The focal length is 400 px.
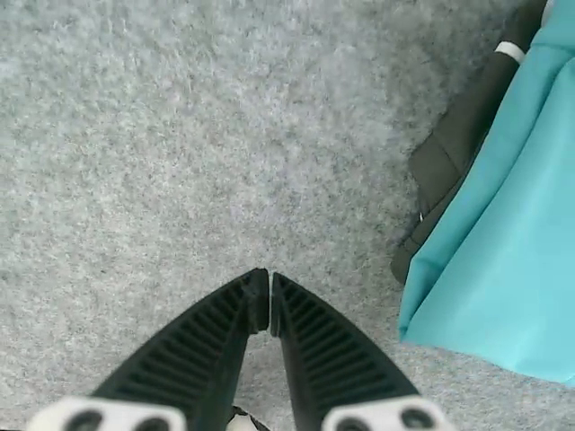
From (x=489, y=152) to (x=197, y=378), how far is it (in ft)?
0.491

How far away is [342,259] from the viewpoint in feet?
0.758

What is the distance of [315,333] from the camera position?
102mm

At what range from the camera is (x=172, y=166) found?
21.1cm

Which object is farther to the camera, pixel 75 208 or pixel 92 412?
pixel 75 208

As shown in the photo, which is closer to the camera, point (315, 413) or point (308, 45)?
point (315, 413)

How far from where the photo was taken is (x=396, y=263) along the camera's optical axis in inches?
8.59

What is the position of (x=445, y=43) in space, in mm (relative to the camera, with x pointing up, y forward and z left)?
(79, 186, -68)

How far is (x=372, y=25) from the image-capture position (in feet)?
0.602

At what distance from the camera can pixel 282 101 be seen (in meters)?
0.197

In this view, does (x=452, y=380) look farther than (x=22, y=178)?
Yes

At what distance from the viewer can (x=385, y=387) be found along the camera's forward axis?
8.4cm

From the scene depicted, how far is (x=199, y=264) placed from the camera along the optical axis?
0.233 meters

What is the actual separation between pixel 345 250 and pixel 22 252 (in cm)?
18.4

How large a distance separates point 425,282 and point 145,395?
5.95 inches

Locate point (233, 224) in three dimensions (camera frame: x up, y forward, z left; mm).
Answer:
(-4, 223, 35)

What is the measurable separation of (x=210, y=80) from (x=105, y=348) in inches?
7.13
